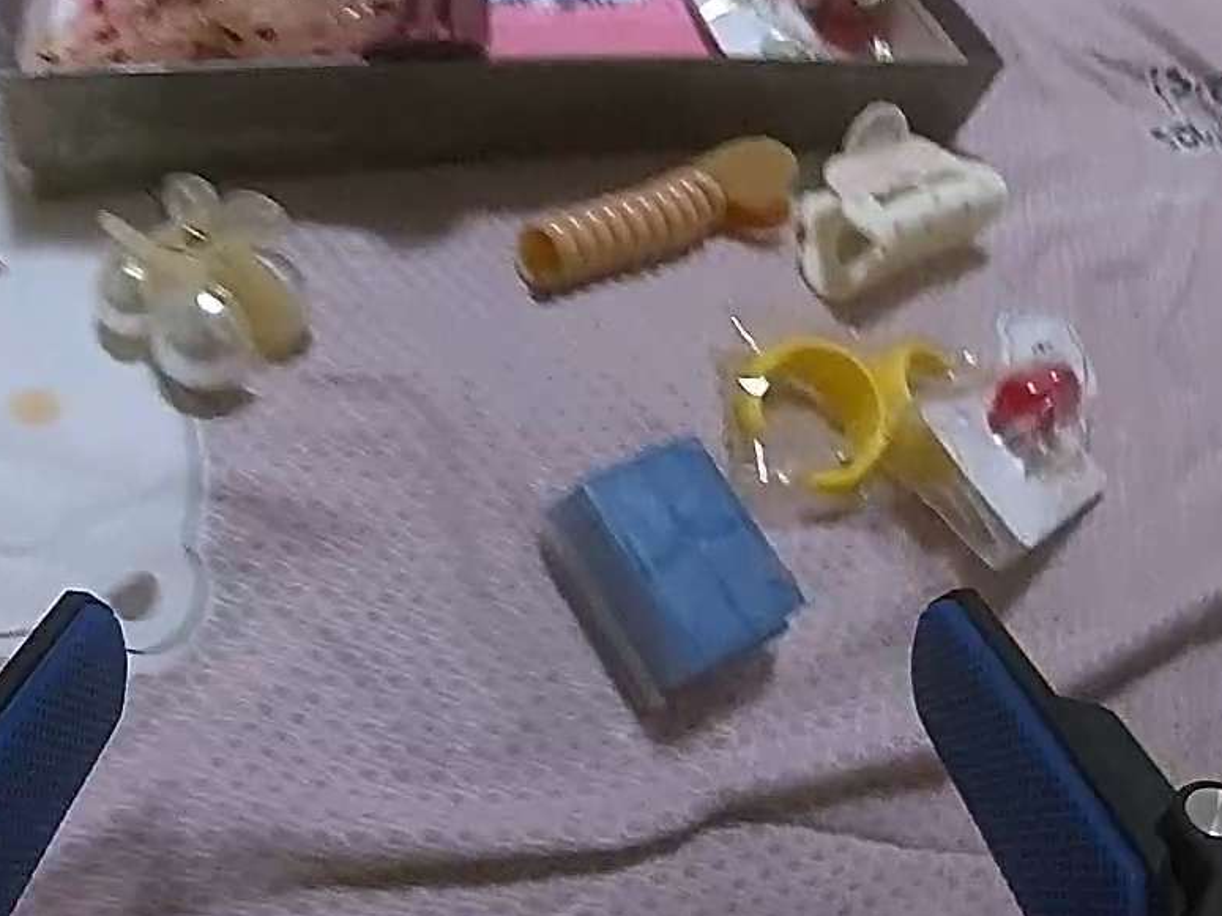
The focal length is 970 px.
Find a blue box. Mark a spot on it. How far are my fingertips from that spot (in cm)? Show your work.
Where the fingertips would meet: pixel (511, 593), depth ≈ 13.1 cm
Blue box: pixel (658, 555), depth ≈ 17.0 cm
Ahead = object depth - fingertip depth = 17.0 - 13.1 = 3.9 cm
Right of the fingertips ≈ 2.6 cm
Down from the fingertips ≈ 0.4 cm
Total distance = √(ahead² + right² + down²) = √(3.9² + 2.6² + 0.4²) = 4.7 cm
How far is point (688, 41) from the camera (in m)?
0.31
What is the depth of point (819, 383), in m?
0.22
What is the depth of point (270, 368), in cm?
20.5
